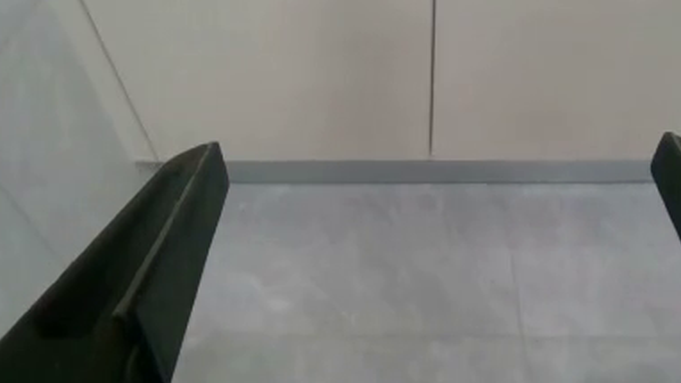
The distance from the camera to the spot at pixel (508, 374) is 69.6 cm.
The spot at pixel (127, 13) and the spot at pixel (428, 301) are 50.3 cm apart.
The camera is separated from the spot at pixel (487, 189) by 88.0 cm.
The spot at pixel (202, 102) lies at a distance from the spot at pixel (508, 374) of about 51.0 cm.
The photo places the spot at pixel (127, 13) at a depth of 65.7 cm.
